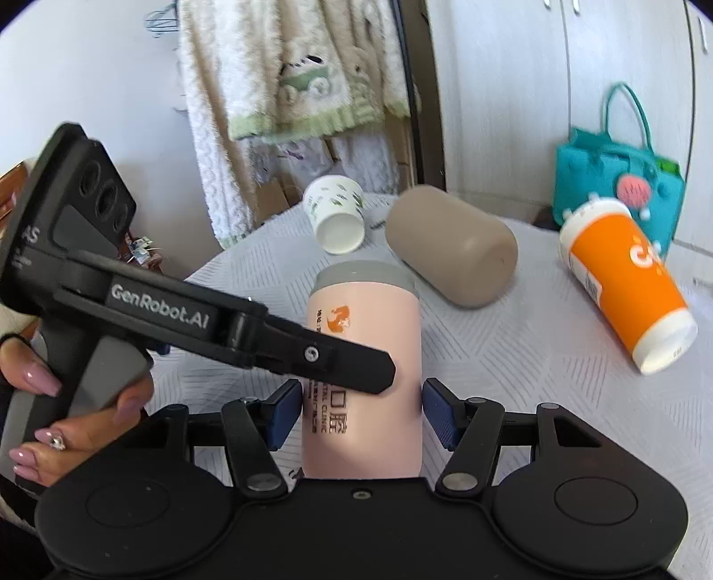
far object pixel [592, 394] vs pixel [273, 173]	Pixel [273, 173].
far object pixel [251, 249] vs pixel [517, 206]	Pixel [517, 206].
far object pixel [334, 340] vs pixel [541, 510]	Pixel [334, 340].
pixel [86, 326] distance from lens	8.3 centimeters.
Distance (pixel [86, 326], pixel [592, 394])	27.4 centimeters.
